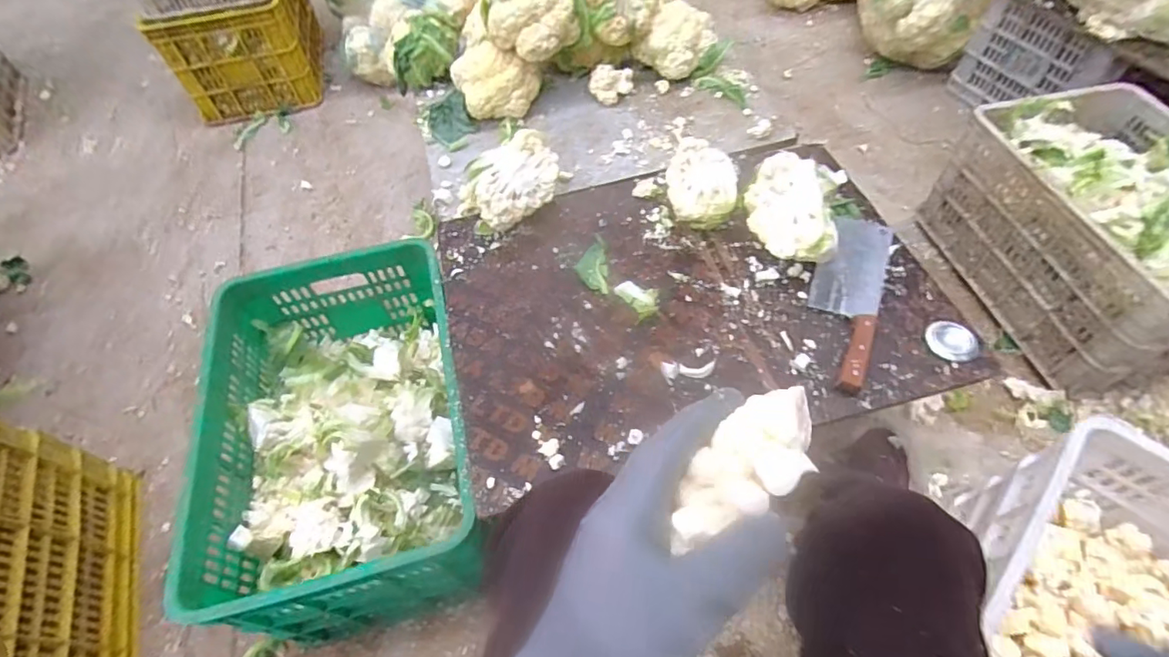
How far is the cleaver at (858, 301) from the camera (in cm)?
80.1
